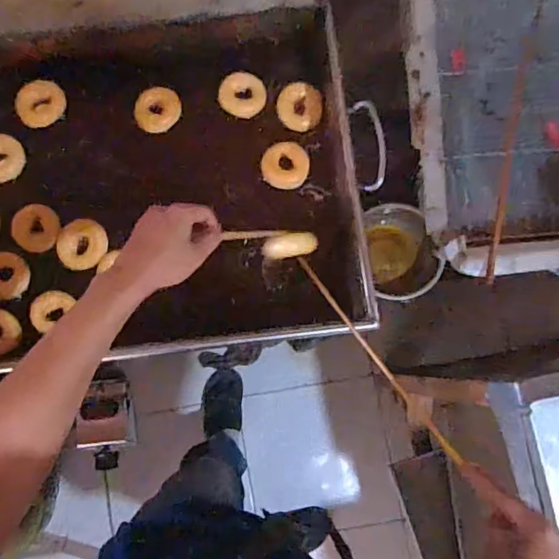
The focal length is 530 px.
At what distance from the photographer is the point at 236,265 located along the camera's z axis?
0.78 meters

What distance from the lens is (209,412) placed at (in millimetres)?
1504

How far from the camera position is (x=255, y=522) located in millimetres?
639

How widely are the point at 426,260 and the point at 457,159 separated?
268 mm

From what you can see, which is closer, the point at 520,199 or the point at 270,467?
the point at 520,199

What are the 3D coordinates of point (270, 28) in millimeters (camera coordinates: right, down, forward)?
(-17, -364, 783)

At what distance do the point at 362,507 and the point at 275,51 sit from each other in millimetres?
1212

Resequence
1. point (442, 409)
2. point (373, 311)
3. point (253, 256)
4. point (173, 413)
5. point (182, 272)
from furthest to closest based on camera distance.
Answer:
point (173, 413) > point (442, 409) > point (253, 256) > point (373, 311) > point (182, 272)

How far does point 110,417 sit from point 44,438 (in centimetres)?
43.7

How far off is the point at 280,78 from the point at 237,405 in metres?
0.98

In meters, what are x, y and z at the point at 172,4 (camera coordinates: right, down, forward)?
(-0.158, -0.396, 0.765)

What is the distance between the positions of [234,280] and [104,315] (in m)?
0.30

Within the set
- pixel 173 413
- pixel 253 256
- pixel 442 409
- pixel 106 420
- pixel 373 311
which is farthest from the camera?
pixel 173 413

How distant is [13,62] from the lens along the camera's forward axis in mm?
765

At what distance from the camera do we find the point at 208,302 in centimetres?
77.9

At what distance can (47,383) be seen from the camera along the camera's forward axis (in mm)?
462

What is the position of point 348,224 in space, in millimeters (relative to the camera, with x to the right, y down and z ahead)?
(91, -74, 742)

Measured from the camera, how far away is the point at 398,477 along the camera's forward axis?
1.36 metres

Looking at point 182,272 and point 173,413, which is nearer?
point 182,272

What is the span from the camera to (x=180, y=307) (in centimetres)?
76.6

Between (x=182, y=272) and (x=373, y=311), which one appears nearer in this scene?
(x=182, y=272)

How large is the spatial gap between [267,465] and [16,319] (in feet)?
3.13

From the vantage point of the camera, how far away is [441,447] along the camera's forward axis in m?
1.31
